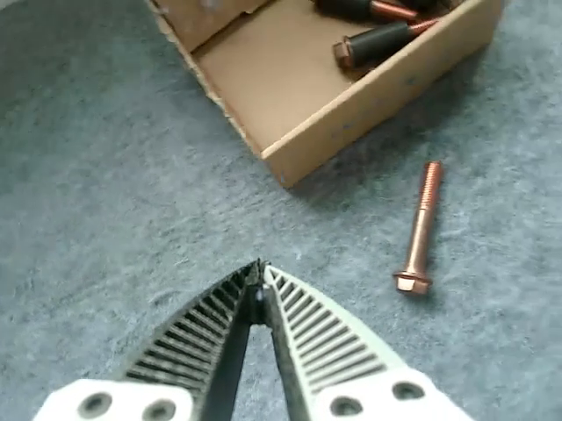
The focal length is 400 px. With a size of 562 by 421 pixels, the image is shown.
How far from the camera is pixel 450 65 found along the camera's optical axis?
0.228 meters

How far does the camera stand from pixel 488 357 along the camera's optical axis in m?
0.195

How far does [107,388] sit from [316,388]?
1.60 inches

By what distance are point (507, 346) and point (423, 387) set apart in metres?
0.148

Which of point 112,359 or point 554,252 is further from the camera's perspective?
point 112,359

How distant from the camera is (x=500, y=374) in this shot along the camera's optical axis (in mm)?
192

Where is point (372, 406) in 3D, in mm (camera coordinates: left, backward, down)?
(-17, -73, 36)

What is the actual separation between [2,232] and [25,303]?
2.45 inches

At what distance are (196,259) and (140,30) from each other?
0.198m

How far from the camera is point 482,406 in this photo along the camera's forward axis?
19.0 cm

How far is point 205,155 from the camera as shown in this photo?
0.269 metres

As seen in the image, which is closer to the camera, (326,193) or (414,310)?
(414,310)

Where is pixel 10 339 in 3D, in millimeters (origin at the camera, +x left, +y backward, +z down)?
(185, -271, 88)

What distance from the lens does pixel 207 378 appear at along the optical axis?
0.274 feet

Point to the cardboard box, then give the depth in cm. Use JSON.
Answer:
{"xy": [378, 98], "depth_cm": 21.1}

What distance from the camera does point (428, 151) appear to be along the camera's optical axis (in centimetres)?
22.9

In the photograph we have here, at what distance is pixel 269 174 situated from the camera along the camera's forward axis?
252 mm

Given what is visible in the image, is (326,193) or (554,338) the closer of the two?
(554,338)
